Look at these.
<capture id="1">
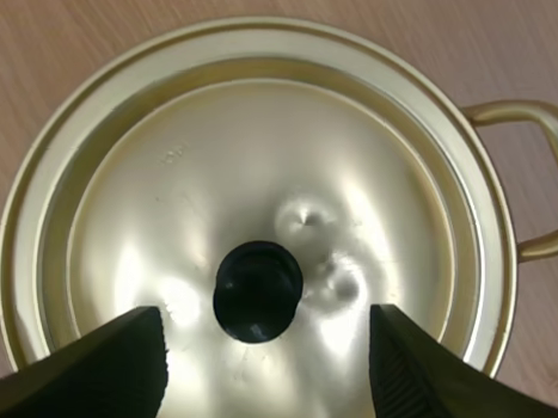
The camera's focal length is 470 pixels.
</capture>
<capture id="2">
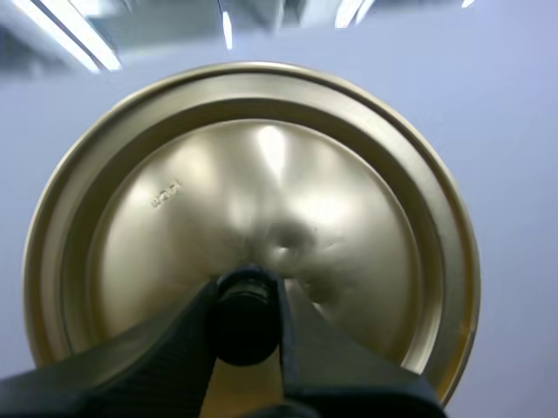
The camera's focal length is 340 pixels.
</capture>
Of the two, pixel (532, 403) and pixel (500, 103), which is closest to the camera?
pixel (500, 103)
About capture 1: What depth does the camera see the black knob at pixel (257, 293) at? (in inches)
5.3 inches
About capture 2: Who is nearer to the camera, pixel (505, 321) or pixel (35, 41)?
pixel (505, 321)
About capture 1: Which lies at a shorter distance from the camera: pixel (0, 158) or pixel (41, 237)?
pixel (41, 237)
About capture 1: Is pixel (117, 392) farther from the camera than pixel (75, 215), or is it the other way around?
pixel (75, 215)
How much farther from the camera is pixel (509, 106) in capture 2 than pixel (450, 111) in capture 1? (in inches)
7.4 inches
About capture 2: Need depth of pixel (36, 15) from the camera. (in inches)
46.5 inches
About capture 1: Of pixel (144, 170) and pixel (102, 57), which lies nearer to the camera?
pixel (144, 170)
